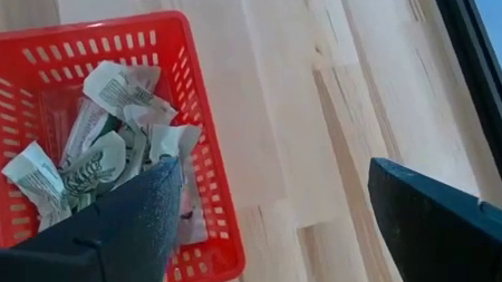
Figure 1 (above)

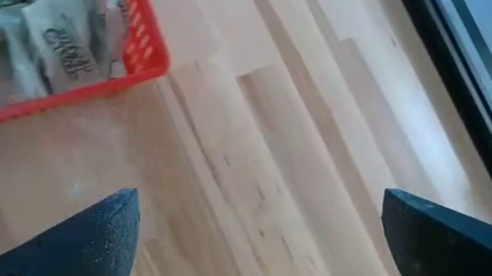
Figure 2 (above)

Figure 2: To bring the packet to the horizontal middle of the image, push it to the right.
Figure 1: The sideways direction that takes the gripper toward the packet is left.
